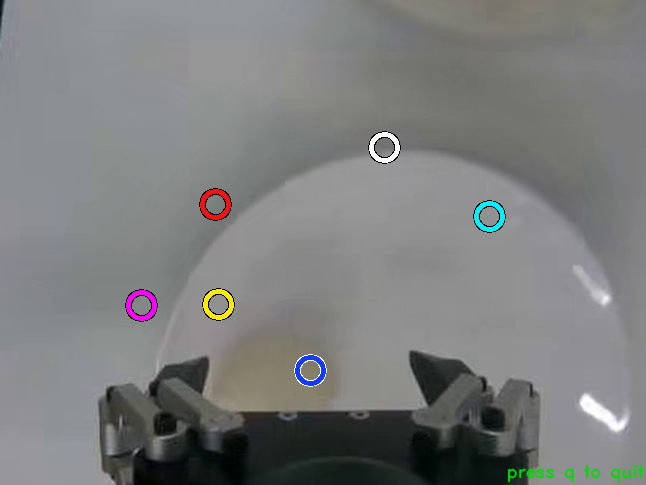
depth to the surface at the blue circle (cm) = 33
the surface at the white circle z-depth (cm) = 33
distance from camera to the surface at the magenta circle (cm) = 31
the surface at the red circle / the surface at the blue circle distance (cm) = 13
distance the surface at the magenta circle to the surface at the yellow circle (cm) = 5
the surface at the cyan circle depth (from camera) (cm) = 33
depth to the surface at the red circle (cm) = 32
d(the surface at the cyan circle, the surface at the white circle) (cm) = 8
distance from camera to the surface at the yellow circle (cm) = 31
